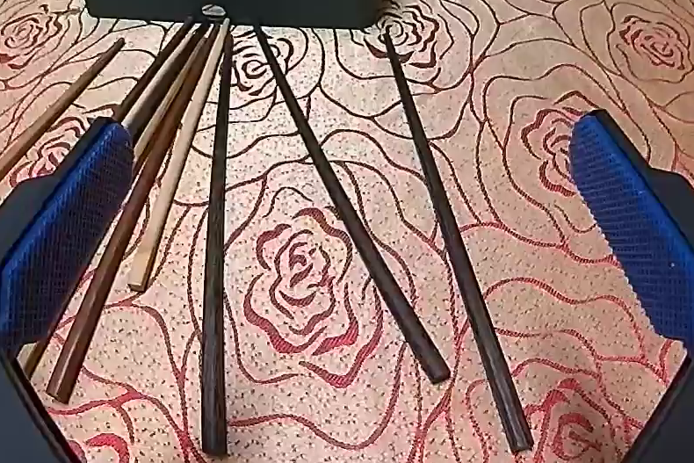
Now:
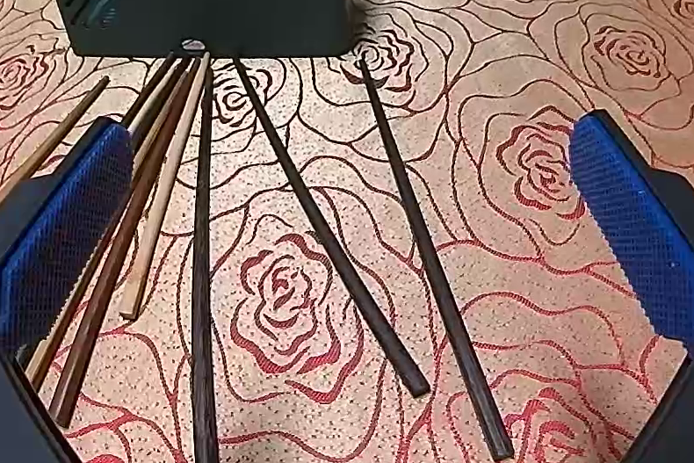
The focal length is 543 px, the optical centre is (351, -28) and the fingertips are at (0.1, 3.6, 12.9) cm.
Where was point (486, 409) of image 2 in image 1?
[507, 398]
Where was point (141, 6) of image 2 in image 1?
out of view
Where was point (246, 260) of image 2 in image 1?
[262, 233]
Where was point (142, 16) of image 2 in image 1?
out of view
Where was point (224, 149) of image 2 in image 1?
[242, 118]
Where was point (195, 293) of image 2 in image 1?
[208, 267]
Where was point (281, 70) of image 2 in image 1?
[303, 40]
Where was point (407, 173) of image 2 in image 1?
[431, 151]
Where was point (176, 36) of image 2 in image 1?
[196, 1]
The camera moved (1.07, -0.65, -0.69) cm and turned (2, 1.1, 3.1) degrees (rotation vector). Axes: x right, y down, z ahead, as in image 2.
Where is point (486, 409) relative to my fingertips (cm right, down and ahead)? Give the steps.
Match in image 1: (507, 398)
Lens distortion: too large to triangulate
Depth ≈ 13.8 cm
Right of the camera ≈ 4.7 cm
Down from the camera ≈ 15.2 cm
From the fingertips = (right, down, depth) - fingertips = (4.7, 15.2, 13.8) - (0.1, 3.6, 12.9) = (4.6, 11.6, 0.9) cm
Between the fingers? no
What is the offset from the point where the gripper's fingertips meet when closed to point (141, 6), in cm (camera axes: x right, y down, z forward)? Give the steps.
Match in image 1: out of view, so can't triangulate
Depth ≈ 34.0 cm
Right of the camera ≈ -13.9 cm
Down from the camera ≈ 2.3 cm
From the fingertips = (right, down, depth) - fingertips = (-13.9, 2.3, 34.0) - (0.1, 3.6, 12.9) = (-14.0, -1.3, 21.1) cm
Between the fingers? no
